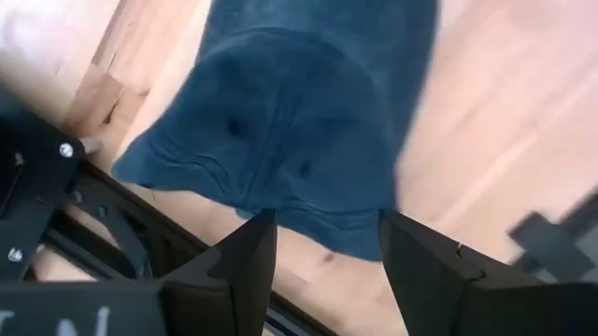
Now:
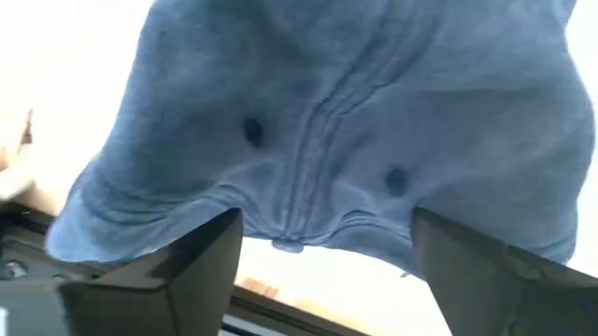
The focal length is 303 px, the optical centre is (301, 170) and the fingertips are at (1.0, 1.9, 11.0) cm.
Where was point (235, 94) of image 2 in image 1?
[227, 105]
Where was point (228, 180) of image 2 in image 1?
[215, 155]
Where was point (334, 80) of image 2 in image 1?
[274, 107]
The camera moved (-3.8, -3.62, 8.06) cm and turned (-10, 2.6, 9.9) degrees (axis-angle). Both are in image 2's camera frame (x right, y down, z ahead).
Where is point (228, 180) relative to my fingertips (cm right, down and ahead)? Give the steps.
Same point in image 1: (215, 155)
Lens distortion: small
Without the rotation = (215, 155) rotated by (10, -2.6, -9.9) degrees = (192, 118)
Parallax in y = 118 - 180 = -62 px
Pixels from centre = 118 - 170 = -52 px
Depth = (focal length · move down - pixels from centre · move ahead) / parallax = (303 · (-3.62) - (-52) · 8.06) / (-62) = (-1096.86 - (-419.12)) / (-62) = -677.74 / (-62) = 10.9 cm
Right of the camera = (x - centre x) · depth / focal length = (228 - 301) · 10.9 / 303 = -2.6 cm
Down from the camera = (y - centre y) · depth / focal length = (180 - 170) · 10.9 / 303 = 0.4 cm
Offset = (right, down, depth) - fingertips = (-2.6, 0.4, 10.9) - (1.0, 1.9, 11.0) = (-3.6, -1.5, -0.1) cm
Would closing now pinch that exact spot? maybe
